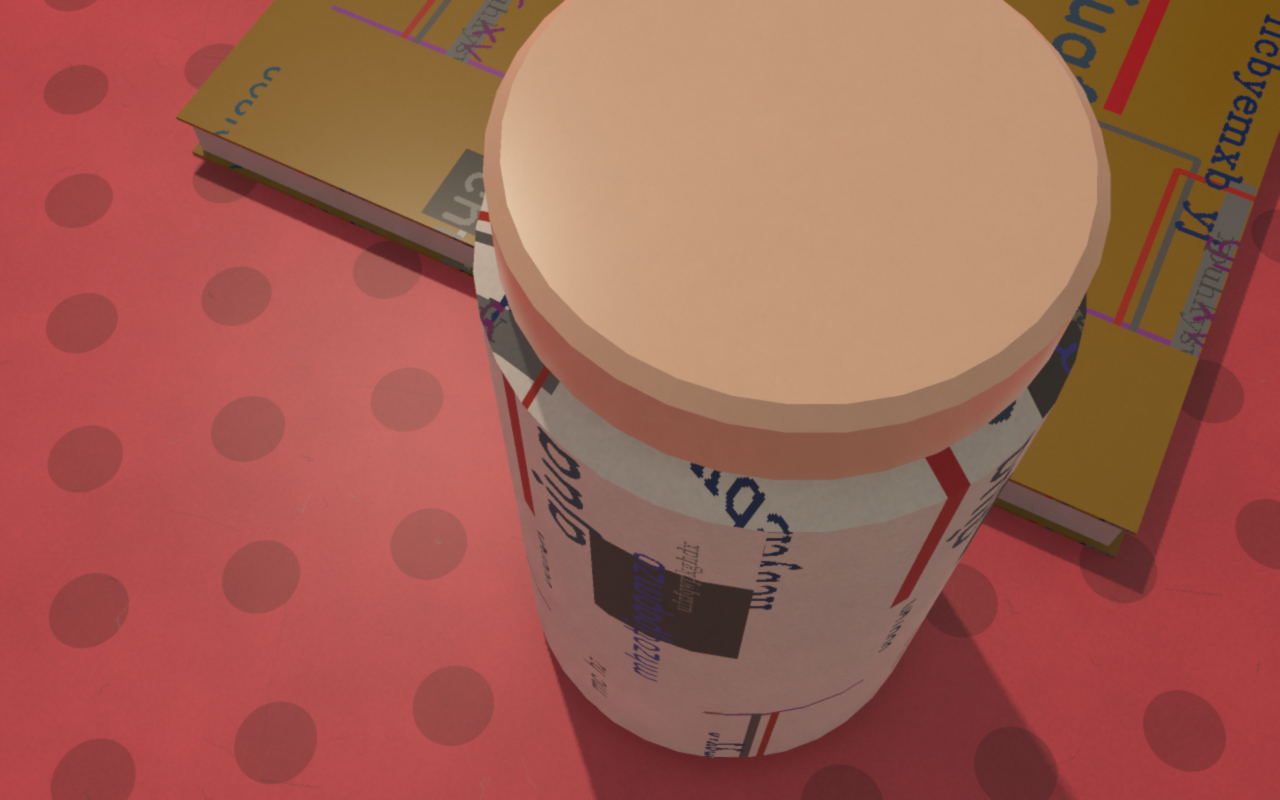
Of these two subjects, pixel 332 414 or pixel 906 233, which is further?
pixel 332 414

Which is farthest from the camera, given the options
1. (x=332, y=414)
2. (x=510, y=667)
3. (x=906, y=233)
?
(x=332, y=414)

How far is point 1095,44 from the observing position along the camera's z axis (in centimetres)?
30.3

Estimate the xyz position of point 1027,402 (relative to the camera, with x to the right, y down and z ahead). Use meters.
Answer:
(0.043, 0.000, 0.147)

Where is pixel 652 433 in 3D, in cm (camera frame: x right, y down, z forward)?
(0.1, 0.3, 13.6)

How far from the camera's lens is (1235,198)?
28.3 centimetres

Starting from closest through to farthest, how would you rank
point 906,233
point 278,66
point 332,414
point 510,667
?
point 906,233 < point 510,667 < point 332,414 < point 278,66

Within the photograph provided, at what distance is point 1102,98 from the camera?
29.6 cm

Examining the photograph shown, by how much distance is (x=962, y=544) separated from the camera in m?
0.173

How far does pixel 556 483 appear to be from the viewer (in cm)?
15.8

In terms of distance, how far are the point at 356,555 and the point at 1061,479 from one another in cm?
13.6

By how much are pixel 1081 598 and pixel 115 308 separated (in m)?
0.207

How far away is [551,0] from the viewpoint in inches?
12.15

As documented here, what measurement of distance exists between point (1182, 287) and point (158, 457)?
21.1 cm

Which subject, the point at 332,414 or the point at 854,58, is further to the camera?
the point at 332,414

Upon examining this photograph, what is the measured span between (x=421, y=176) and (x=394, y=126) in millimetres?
15

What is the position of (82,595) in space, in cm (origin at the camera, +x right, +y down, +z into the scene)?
(-10.6, 3.7, 25.5)

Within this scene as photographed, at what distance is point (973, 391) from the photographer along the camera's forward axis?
129 mm

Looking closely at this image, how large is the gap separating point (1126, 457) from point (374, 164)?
165 mm

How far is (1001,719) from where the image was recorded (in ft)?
0.803

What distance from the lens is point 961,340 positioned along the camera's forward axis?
0.425 ft

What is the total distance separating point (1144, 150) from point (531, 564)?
168 millimetres
